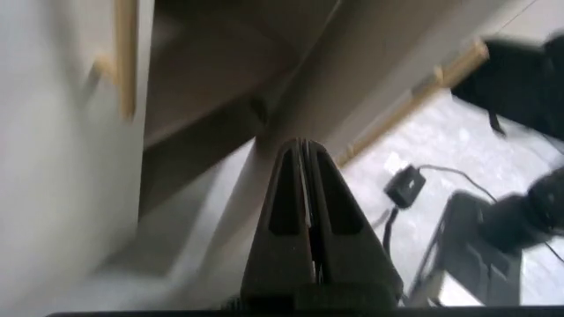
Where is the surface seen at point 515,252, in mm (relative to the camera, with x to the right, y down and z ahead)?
(379, 146, 458)

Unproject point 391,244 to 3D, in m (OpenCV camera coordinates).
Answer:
(0.389, 0.289, 1.003)

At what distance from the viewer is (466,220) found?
1.619ft

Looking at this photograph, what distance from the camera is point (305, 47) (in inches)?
21.74

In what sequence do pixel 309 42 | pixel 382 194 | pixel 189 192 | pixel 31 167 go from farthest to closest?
pixel 382 194 > pixel 189 192 > pixel 309 42 > pixel 31 167

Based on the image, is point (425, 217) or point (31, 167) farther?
point (425, 217)

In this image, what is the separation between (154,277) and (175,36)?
1.603ft

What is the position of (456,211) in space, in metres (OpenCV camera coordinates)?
(0.309, 0.089, 0.503)

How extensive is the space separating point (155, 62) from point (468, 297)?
549 millimetres

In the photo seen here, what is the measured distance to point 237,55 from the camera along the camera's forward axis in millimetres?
498

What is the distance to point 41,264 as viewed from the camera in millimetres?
351

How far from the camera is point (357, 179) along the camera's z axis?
43.69 inches

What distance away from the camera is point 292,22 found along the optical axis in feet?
1.783

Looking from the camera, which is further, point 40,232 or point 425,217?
point 425,217

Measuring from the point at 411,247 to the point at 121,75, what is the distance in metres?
1.096

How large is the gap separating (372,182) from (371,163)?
0.099m

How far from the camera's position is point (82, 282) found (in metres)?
0.558

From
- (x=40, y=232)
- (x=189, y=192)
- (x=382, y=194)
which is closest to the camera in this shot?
(x=40, y=232)

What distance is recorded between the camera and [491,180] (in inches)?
57.98

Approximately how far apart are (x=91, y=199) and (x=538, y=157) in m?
2.354

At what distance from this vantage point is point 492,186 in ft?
4.768

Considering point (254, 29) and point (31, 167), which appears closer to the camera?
point (31, 167)

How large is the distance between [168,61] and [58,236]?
0.267 m
